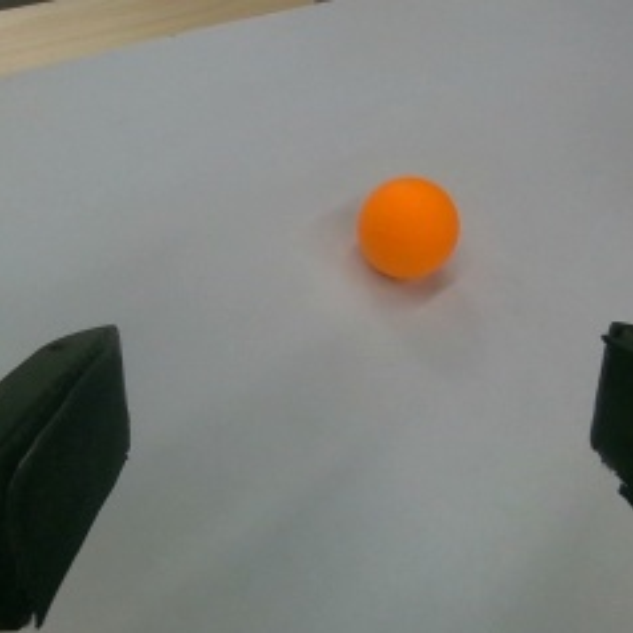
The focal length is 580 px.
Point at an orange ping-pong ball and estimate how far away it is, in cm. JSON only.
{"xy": [410, 216], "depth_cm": 21.5}
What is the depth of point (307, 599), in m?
0.164
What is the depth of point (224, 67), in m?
0.311
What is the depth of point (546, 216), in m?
0.277
